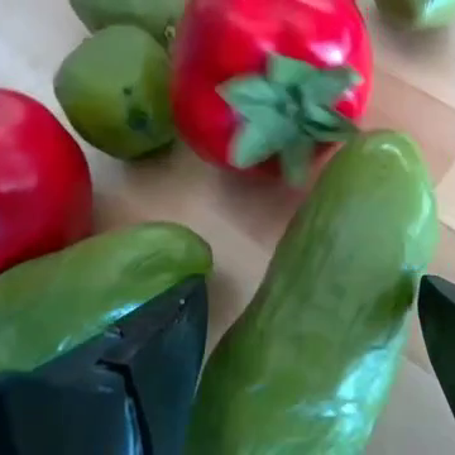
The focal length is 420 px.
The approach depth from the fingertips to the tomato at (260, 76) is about 3.5 centimeters.
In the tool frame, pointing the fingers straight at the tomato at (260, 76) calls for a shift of 1.8 centimeters left and 5.5 centimeters up.
